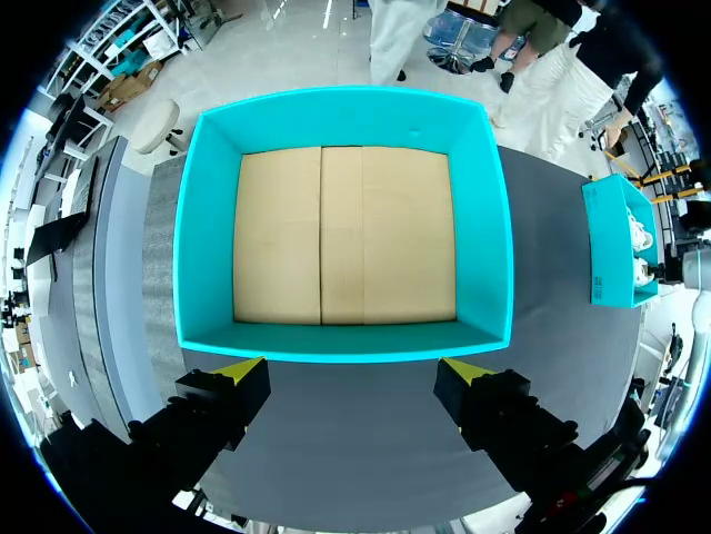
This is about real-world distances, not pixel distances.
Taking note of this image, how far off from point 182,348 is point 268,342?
0.859ft

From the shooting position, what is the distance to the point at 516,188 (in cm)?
35.3

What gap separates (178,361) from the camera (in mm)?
347

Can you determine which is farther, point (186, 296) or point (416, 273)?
point (416, 273)

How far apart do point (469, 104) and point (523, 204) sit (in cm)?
24.2

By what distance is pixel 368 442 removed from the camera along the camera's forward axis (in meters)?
0.35

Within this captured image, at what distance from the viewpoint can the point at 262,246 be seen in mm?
344

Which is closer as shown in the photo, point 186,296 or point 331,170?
point 186,296

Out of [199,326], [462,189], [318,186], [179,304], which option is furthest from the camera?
[318,186]

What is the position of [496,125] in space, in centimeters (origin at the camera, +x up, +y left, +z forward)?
(81.3, -78.4, 93.0)

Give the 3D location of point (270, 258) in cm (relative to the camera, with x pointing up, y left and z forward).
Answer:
(2.1, 12.7, 34.4)

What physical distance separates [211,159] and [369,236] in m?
0.26

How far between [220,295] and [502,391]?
1.143 feet

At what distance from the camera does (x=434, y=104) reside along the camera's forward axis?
228mm

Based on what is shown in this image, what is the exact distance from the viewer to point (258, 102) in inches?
8.62

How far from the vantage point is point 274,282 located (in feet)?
1.13

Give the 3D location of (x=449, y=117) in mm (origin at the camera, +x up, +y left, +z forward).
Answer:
(212, -131, 251)

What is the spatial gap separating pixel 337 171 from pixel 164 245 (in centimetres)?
35.9

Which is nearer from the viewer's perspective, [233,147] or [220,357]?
[233,147]

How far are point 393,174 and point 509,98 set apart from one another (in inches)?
56.61

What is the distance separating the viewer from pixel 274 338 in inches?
10.25

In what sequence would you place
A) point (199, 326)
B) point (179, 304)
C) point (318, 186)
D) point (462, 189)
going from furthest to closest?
point (318, 186) → point (462, 189) → point (199, 326) → point (179, 304)

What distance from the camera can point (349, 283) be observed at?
346mm
